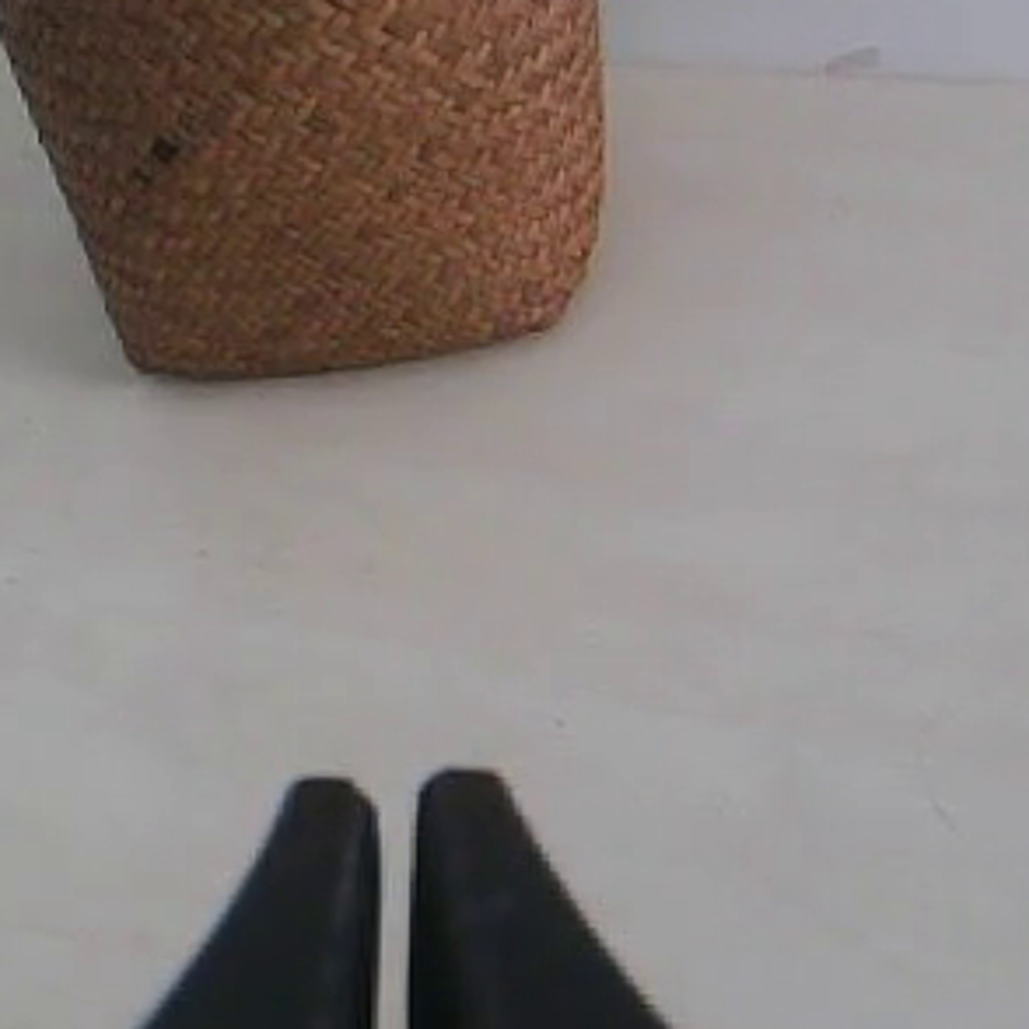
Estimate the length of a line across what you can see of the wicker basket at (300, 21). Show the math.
Real size ≈ 19.2 cm
Edge pixels: (2, 29), (597, 15)
Size in pixels = √((597 - 2)² + (29 - 15)²) = 595 px
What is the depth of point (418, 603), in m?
0.512
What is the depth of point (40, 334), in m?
0.670
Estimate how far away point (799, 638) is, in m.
0.472
